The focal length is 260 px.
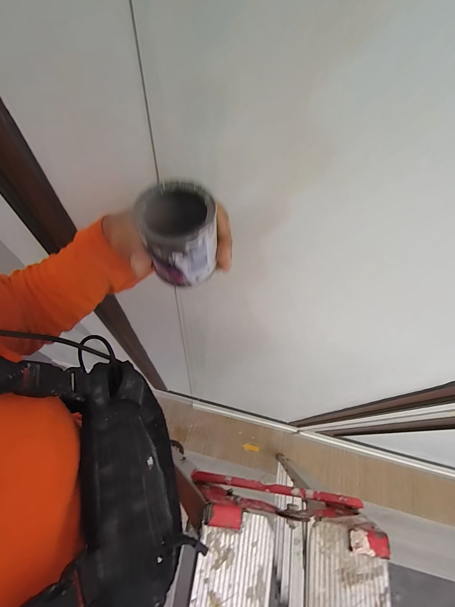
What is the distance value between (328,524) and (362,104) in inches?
18.12

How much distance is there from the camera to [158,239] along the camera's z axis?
0.646 ft

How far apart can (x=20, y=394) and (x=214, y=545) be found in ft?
0.799

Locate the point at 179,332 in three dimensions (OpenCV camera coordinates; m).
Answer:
(-0.155, 0.092, 0.831)

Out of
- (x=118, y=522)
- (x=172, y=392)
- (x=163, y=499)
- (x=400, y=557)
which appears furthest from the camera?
(x=400, y=557)

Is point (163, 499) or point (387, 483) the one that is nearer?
point (163, 499)

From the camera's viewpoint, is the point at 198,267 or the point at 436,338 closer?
the point at 198,267

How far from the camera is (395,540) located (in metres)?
1.827

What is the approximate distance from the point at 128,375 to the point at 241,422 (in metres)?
1.884

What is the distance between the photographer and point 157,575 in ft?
0.645

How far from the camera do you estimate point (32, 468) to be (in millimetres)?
206

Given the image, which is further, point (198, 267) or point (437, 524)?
point (437, 524)

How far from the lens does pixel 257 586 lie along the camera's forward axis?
26.0 cm

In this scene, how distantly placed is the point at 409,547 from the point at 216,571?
248.2 centimetres

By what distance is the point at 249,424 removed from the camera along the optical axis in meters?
1.996

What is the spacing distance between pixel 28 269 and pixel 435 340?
721mm

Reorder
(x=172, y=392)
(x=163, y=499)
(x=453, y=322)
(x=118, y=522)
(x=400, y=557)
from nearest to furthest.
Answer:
(x=118, y=522) < (x=163, y=499) < (x=453, y=322) < (x=172, y=392) < (x=400, y=557)

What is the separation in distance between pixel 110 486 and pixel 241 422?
1.915 m

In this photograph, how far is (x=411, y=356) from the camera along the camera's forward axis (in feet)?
1.904

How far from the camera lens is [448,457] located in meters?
1.460

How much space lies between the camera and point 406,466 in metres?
1.980

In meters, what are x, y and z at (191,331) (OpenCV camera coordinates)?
(-0.109, 0.084, 0.793)

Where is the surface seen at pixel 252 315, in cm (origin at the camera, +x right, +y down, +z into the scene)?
(6.1, 2.8, 64.5)
